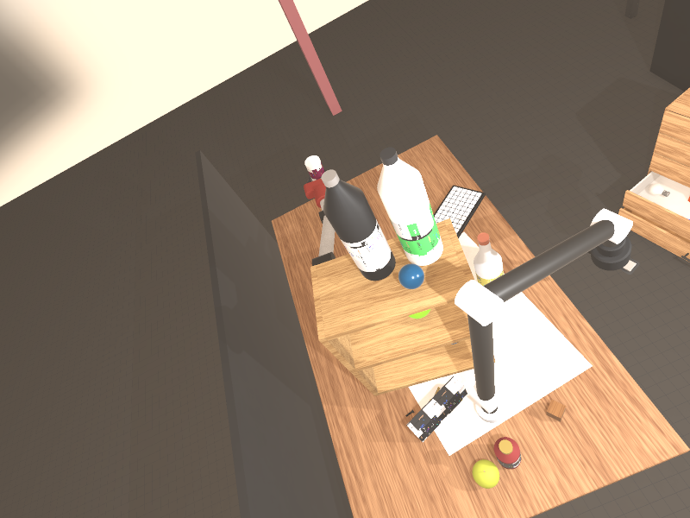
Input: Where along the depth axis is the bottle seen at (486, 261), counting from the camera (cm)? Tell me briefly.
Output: 116.8 cm from the camera.
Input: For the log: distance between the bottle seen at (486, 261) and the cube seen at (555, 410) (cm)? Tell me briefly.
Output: About 41.0 cm apart.
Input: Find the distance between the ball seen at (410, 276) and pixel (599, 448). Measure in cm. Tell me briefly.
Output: Close to 64.0 cm.
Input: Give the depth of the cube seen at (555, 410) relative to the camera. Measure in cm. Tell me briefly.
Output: About 108.3 cm.
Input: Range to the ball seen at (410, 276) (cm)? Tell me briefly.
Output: Somewhere near 92.2 cm.
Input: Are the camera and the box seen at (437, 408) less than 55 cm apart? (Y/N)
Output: N
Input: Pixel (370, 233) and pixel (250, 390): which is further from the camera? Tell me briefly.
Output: Pixel (250, 390), I'd say.
